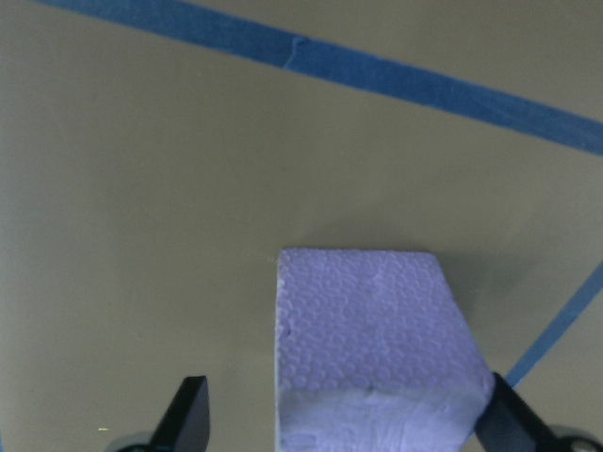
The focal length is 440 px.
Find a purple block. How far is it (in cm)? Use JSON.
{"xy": [382, 369], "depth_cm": 11.7}
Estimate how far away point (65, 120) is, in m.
0.13
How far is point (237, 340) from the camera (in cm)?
18.7
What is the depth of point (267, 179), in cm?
14.4
